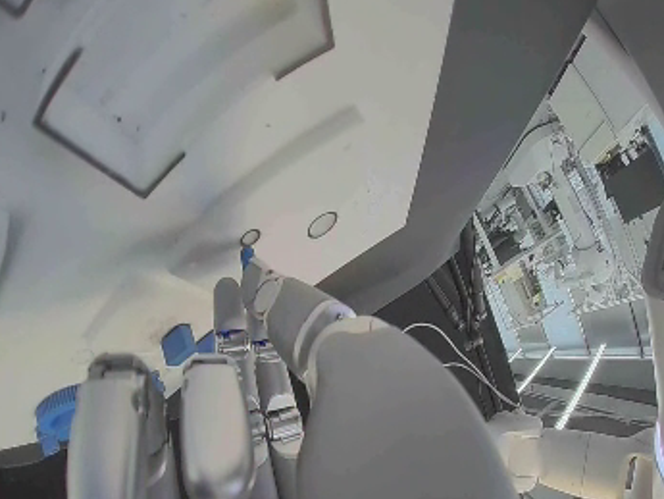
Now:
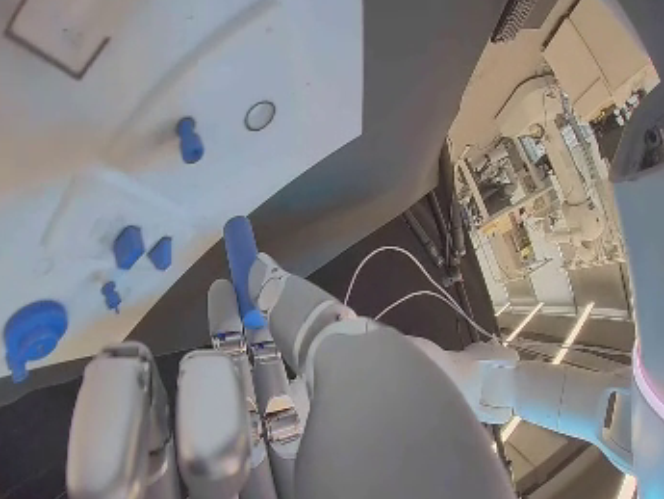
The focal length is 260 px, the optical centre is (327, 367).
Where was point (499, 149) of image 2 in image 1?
[507, 198]
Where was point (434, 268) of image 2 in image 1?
[455, 333]
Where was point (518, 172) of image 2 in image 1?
[526, 219]
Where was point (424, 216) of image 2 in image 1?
[445, 281]
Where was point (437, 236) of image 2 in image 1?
[458, 299]
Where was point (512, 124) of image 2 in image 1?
[521, 173]
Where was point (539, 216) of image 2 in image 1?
[549, 262]
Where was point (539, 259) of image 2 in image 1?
[550, 303]
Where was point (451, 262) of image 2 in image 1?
[472, 326]
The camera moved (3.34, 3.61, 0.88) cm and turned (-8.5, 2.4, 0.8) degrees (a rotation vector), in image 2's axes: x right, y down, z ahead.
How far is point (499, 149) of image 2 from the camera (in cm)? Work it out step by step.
In image 1: (507, 198)
Lens distortion: too large to triangulate
Estimated depth ≈ 235.8 cm
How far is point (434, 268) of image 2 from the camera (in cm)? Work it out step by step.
In image 1: (455, 333)
Lens distortion: too large to triangulate
Estimated depth ≈ 63.1 cm
